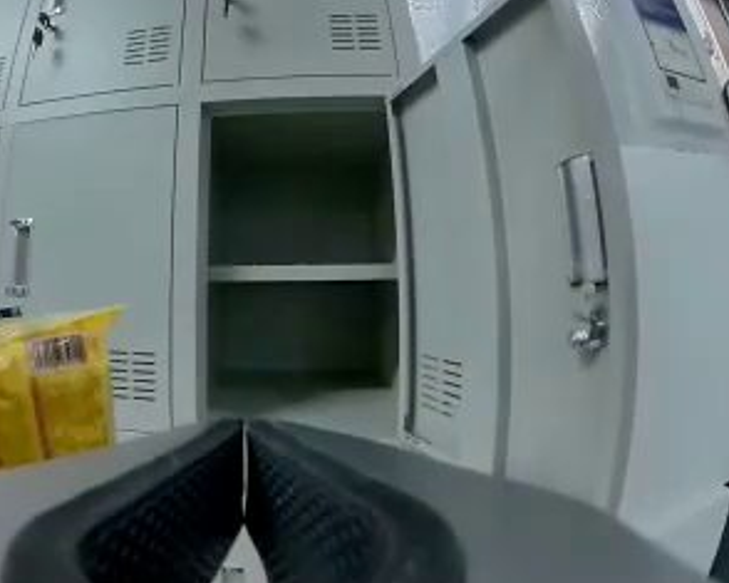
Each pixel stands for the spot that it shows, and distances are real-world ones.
1. How far off is point (430, 465) from point (28, 80)? Write numbers in words.
sixty-five centimetres
2. Point (177, 204) — depth? Write numbers in words.
forty centimetres
3. Between point (48, 420) and point (28, 80), which is further from where the shot was taken?
point (28, 80)
